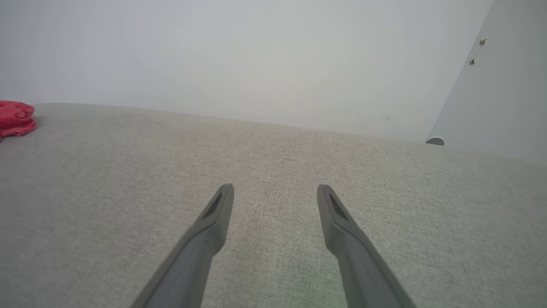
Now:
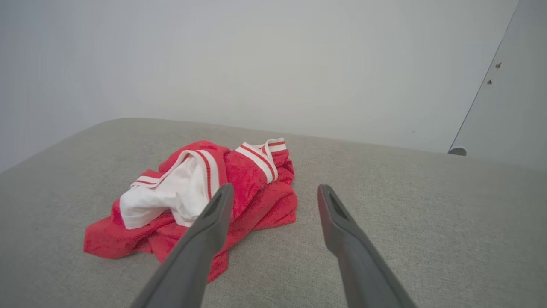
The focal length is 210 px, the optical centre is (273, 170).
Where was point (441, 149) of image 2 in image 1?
[418, 138]
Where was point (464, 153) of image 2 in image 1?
[442, 143]
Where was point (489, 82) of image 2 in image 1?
[471, 62]
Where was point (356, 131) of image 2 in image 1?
[324, 119]
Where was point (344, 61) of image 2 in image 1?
[308, 31]
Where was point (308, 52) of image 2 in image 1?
[264, 19]
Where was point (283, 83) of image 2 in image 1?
[236, 59]
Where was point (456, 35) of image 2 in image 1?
[438, 0]
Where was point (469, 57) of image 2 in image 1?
[453, 28]
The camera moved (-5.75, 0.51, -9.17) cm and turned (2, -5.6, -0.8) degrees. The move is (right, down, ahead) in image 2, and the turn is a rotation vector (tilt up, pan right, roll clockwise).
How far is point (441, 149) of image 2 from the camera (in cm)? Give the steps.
Match in image 1: (418, 138)
Lens distortion: small
With the camera's turn undone = (418, 138) rotated by (-2, 5.6, 0.8) degrees = (450, 146)
Parallax in x = 450 - 441 = 9 px, too small to triangulate
Depth by eye ≈ 53.7 cm
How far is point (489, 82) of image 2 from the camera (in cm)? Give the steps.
Match in image 1: (471, 62)
Lens distortion: too large to triangulate
Depth by eye ≈ 47.3 cm
